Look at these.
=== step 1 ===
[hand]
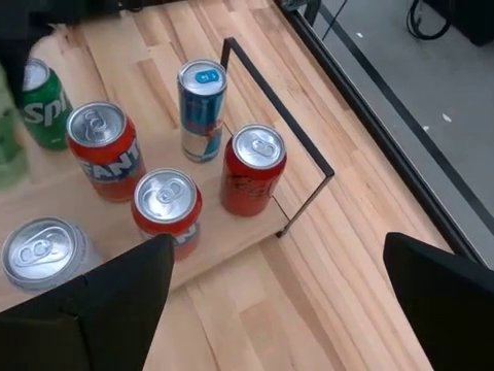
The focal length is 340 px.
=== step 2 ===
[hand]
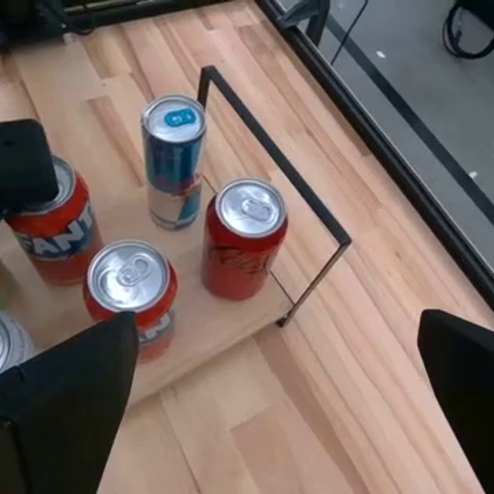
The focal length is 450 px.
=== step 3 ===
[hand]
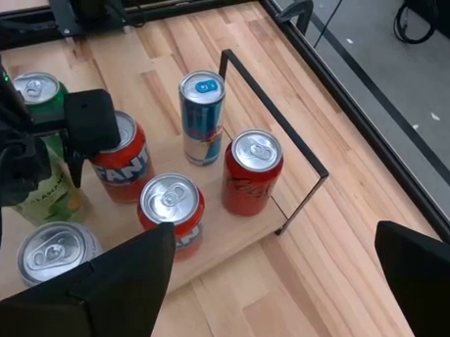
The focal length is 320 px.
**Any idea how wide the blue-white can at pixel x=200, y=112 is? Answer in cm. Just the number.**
4.8

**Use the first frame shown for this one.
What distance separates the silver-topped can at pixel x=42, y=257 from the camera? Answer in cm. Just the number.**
26.3

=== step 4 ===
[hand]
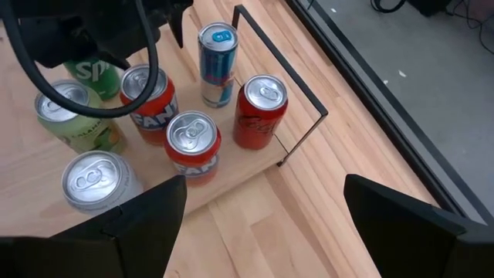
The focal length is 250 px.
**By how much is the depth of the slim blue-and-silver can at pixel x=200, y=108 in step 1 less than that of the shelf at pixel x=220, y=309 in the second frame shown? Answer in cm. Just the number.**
6.5

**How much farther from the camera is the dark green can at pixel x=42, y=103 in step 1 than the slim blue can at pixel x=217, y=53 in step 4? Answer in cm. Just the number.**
7.5

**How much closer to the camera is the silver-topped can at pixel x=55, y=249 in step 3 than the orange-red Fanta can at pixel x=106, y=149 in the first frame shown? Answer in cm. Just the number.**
4.9

